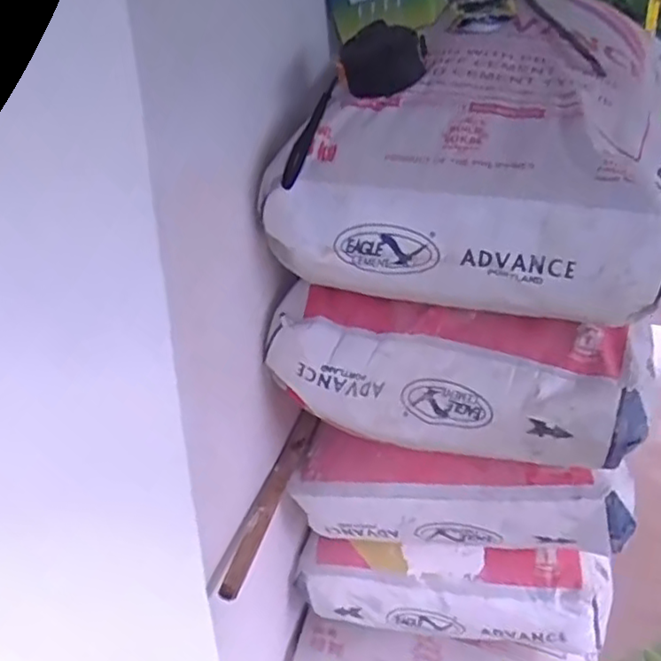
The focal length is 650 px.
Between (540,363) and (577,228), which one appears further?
(540,363)

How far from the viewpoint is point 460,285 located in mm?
578

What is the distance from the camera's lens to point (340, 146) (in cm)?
57.2

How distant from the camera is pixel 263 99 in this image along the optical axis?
0.624 meters

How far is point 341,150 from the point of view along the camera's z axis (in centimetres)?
57.2

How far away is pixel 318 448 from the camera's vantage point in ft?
2.533

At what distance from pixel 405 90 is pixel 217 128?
17.8cm

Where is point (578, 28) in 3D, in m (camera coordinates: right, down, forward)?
(0.232, -0.283, 0.607)

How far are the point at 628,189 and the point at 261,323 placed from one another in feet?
1.165

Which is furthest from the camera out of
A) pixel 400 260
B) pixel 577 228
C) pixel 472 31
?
pixel 472 31

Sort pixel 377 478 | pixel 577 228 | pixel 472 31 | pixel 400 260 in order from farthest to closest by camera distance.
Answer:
pixel 377 478 → pixel 472 31 → pixel 400 260 → pixel 577 228

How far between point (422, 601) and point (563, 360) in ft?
1.197

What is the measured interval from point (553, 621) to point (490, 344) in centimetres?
35.2

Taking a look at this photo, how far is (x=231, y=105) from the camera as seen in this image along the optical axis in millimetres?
613

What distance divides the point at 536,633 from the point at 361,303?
0.437 meters

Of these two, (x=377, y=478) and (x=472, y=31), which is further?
(x=377, y=478)

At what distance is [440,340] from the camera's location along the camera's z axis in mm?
620

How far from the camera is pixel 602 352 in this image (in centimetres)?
58.8

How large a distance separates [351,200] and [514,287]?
161 mm

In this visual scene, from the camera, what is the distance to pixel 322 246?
0.580 m

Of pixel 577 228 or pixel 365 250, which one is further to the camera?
pixel 365 250

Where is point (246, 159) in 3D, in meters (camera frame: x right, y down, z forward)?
(-0.080, -0.165, 0.621)

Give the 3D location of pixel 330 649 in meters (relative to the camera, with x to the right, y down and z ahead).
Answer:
(0.001, 0.435, 0.880)
